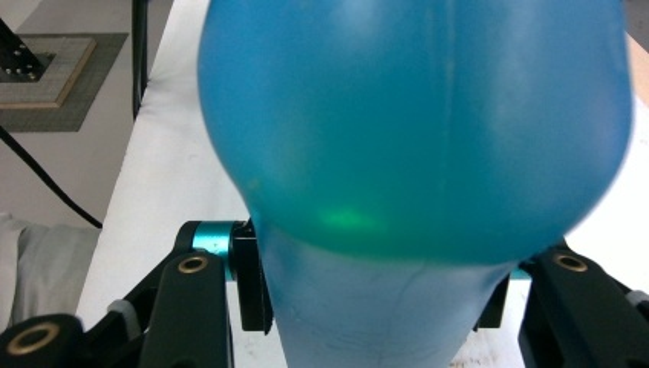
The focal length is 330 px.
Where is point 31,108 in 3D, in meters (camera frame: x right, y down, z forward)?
(-1.021, -0.263, 1.152)

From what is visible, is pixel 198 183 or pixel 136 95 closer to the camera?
pixel 198 183

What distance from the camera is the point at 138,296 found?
6.4 centimetres

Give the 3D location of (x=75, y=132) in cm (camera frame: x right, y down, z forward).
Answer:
(-83.1, -17.0, 110.5)

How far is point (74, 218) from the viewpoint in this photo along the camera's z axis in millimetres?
929

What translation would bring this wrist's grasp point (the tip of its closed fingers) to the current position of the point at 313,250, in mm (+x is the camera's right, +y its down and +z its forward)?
(-11, 5, -55)

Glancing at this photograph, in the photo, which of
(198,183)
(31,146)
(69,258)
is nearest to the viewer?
(198,183)

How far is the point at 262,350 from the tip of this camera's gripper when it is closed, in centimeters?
14.2

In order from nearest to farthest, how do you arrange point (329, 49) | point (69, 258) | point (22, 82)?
point (329, 49) < point (69, 258) < point (22, 82)

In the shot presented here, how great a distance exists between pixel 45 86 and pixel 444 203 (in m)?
1.54

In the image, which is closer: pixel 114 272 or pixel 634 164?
pixel 114 272

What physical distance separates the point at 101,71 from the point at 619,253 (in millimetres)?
1576

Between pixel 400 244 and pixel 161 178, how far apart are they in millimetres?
269

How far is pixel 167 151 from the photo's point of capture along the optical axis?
29.5cm

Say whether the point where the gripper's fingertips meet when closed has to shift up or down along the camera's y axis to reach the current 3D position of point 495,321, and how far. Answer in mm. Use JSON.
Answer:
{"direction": "down", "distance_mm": 31}

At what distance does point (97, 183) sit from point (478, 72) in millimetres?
1179

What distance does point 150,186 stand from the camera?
0.27 metres

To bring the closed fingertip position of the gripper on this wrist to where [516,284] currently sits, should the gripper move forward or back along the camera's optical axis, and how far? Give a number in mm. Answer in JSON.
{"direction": "forward", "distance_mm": 114}

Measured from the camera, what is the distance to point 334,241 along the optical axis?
56 mm

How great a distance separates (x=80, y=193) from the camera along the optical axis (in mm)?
972

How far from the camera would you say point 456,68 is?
0.174 feet

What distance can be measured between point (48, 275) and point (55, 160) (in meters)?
0.92

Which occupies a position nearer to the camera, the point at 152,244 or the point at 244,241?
the point at 244,241

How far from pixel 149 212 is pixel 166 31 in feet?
0.83

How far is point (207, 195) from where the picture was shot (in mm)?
268

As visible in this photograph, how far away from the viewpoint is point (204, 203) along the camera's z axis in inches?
10.42

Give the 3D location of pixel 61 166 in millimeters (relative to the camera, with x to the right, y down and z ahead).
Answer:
(-816, -53, 1028)
